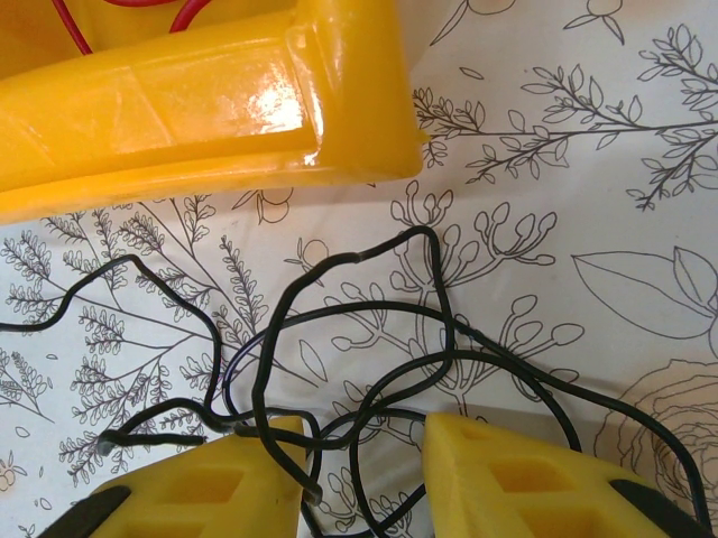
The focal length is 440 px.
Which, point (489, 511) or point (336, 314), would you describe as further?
point (336, 314)

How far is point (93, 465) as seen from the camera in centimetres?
12.8

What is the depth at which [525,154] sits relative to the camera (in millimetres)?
91

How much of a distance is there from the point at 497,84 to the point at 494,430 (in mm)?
71

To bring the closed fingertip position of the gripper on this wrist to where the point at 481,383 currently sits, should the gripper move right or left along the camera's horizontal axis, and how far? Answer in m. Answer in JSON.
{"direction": "right", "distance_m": 0.024}

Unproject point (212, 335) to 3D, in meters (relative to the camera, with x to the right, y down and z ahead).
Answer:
(-0.039, 0.018, 0.115)

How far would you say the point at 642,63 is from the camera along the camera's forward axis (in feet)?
0.277

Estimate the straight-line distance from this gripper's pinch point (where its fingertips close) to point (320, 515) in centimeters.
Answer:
2.7

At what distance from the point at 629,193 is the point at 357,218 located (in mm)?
56

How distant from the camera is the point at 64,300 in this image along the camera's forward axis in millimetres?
135

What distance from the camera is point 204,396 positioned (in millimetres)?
115

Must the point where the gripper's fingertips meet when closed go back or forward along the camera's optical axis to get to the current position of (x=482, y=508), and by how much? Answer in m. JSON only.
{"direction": "back", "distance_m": 0.035}

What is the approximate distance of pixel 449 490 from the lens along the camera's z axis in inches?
2.99

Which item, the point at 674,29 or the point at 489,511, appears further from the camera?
the point at 674,29

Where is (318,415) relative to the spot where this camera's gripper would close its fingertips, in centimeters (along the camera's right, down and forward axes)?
(-1.2, -0.1, 1.1)

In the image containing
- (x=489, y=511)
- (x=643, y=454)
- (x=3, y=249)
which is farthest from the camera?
(x=3, y=249)

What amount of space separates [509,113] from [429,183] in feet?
0.073

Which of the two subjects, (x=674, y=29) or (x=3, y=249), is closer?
(x=674, y=29)

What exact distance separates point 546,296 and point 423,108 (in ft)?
0.162

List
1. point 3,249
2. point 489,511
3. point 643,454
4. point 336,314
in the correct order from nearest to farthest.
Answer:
point 489,511, point 643,454, point 336,314, point 3,249

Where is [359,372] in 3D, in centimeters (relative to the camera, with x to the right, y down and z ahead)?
(-0.1, 2.4, 10.1)

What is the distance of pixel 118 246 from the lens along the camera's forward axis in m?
0.129

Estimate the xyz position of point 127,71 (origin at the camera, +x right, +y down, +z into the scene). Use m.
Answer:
(-0.038, -0.032, 0.070)

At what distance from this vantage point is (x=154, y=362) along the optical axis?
0.400 ft

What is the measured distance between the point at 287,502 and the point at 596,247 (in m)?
0.075

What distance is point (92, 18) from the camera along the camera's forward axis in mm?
129
